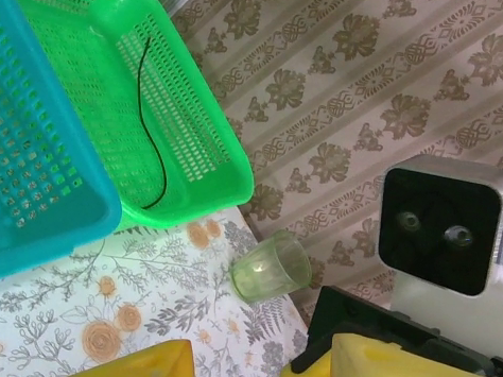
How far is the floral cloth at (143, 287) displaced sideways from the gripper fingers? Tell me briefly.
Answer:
About 125 mm left.
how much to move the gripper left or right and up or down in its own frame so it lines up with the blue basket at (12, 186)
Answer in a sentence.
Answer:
You'd move 211 mm left and 67 mm down.
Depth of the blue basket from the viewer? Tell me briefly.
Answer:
Estimated at 351 mm.
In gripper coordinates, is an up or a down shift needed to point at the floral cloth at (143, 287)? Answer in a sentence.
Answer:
It's down.
